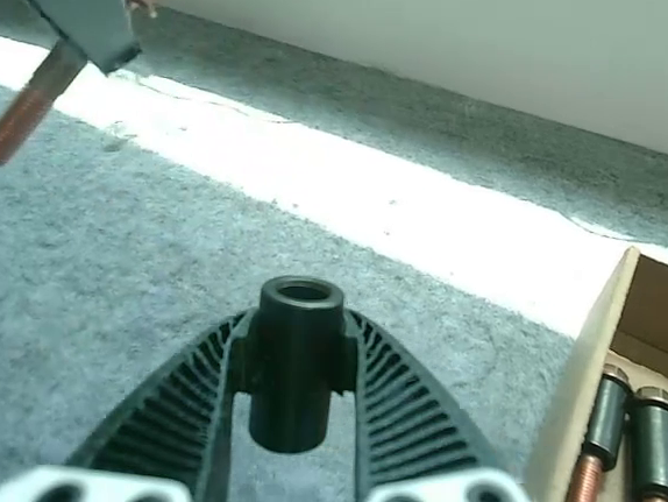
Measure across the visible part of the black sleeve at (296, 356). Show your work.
Actual size ≈ 4.1 cm
Opposite edges: (296, 276), (296, 453)
Size in the image = 453 − 276 = 177 px
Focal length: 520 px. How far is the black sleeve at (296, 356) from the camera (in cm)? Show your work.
Distance = focal length × actual size / size in the image = 520 × 4.1 / 177 = 12.0 cm
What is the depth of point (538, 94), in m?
0.435
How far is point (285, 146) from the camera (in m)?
0.377
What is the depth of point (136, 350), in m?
0.239
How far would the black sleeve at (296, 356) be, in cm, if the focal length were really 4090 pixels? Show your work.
Distance = focal length × actual size / size in the image = 4090 × 4.1 / 177 = 94.7 cm
